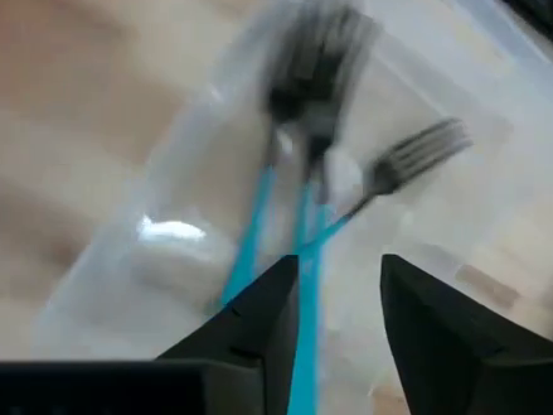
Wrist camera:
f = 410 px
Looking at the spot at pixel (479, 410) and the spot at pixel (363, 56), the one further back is the spot at pixel (363, 56).
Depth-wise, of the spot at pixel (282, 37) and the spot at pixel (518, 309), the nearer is the spot at pixel (282, 37).
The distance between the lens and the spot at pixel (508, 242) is 24.5 centimetres.
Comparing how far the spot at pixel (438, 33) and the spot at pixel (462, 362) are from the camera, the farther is the spot at pixel (438, 33).
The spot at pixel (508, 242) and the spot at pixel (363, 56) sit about 14.5 centimetres from each other.
